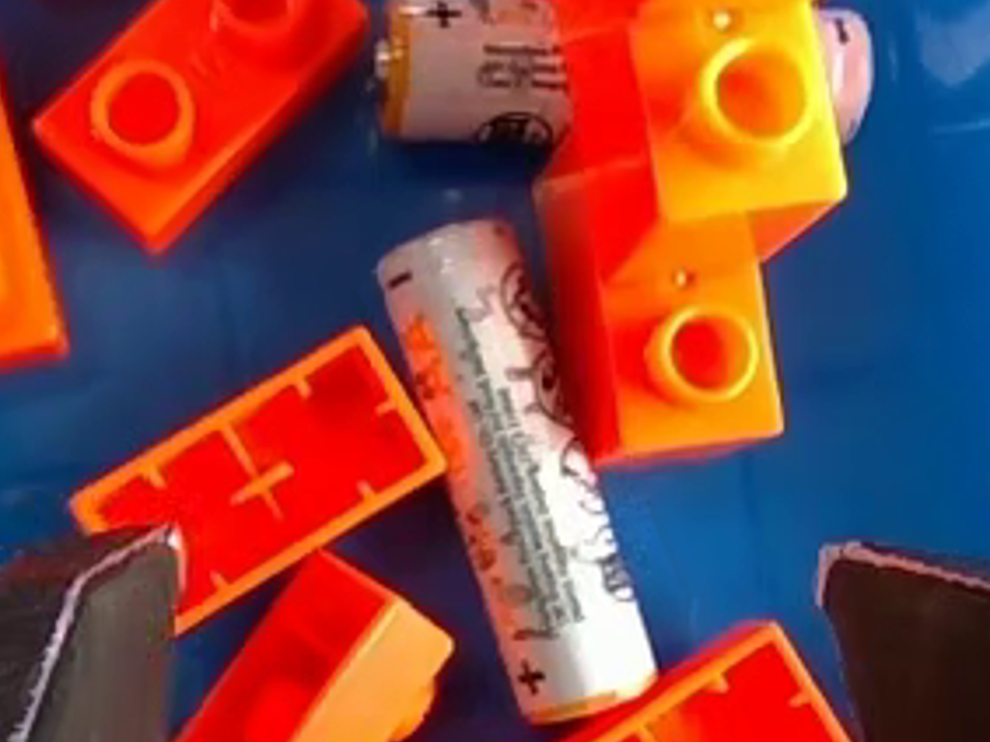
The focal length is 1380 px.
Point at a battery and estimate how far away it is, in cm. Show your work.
Position in the image: (463, 302)
Edges: (438, 234), (597, 708)
Apparent size = sqrt((597 - 438)**2 + (708 - 234)**2) = 500 px
Physical size ~ 5.1 cm
Distance = focal length * physical size / apparent size = 1380 * 5.1 / 500 = 14.1 cm
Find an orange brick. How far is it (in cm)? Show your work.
Position in the image: (260, 26)
Edges: (142, 14), (268, 141)
Apparent size = sqrt((268 - 142)**2 + (141 - 14)**2) = 179 px
Physical size ~ 1.8 cm
Distance = focal length * physical size / apparent size = 1380 * 1.8 / 179 = 13.9 cm
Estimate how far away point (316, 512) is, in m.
0.140
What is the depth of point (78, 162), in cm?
13.9
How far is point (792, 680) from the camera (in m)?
0.141
